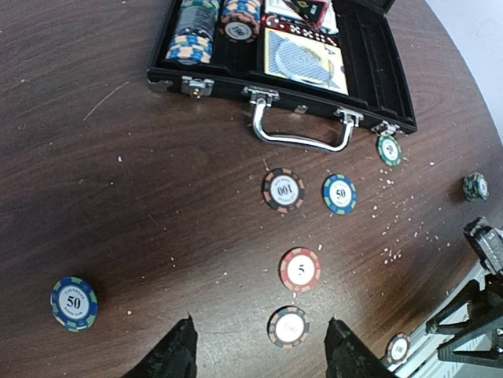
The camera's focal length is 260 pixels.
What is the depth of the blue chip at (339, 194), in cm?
26.6
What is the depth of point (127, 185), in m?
0.199
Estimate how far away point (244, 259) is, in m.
0.218
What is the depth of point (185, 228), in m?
0.208
